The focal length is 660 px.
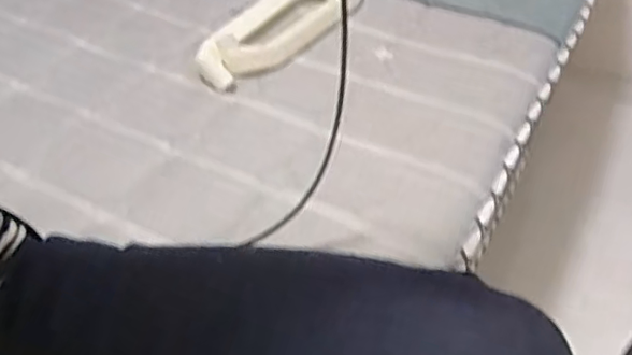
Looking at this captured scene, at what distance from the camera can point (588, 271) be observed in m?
1.147

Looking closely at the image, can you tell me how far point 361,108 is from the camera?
0.796m

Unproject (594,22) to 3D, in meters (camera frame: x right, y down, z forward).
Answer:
(0.686, -0.382, 1.594)

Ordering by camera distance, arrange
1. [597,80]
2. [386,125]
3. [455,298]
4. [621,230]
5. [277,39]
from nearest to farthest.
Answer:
1. [455,298]
2. [386,125]
3. [277,39]
4. [621,230]
5. [597,80]

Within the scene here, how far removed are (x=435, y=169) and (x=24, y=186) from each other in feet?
1.450

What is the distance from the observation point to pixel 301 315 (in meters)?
0.483

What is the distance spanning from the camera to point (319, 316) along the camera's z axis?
483 mm

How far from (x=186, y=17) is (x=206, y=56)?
0.511 feet

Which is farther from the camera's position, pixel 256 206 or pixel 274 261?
pixel 256 206

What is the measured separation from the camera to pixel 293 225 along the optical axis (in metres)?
0.665

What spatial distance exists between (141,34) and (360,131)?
0.361m

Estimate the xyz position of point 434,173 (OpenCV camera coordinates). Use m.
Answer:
(0.131, -0.004, 0.722)

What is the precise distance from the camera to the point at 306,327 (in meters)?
0.477

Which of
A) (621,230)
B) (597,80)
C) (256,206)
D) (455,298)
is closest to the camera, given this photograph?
(455,298)

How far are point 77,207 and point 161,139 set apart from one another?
0.125 metres

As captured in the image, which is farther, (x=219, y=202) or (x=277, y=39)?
(x=277, y=39)

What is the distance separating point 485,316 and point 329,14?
55.5cm

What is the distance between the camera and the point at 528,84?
828mm

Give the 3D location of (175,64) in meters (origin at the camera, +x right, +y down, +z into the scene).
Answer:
(-0.184, -0.149, 0.857)

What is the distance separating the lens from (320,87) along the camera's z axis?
81.7 cm

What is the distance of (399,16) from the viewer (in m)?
0.939

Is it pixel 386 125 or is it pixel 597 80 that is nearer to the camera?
pixel 386 125

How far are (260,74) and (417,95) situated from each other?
7.93 inches
